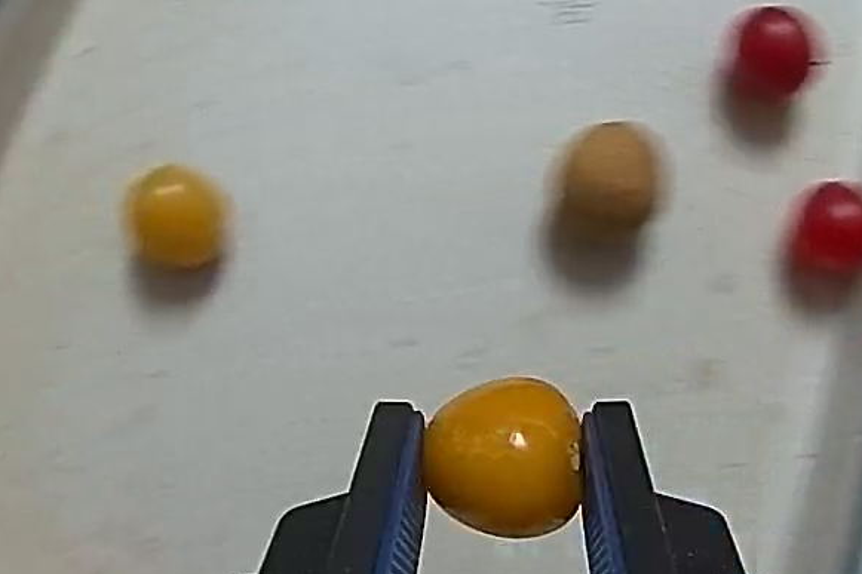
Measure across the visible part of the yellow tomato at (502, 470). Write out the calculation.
Physical size ≈ 2.1 cm
Opposite edges: (502, 378), (502, 539)
Size in the image = 539 - 378 = 161 px
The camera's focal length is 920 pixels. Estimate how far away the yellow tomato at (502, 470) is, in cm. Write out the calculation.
Distance = focal length · physical size / size in the image = 920 · 2.1 / 161 = 12.0 cm
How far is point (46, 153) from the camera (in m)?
0.199
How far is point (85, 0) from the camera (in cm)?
21.2
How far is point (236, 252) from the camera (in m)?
0.196
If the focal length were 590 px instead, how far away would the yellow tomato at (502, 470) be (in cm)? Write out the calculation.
Distance = focal length · physical size / size in the image = 590 · 2.1 / 161 = 7.7 cm
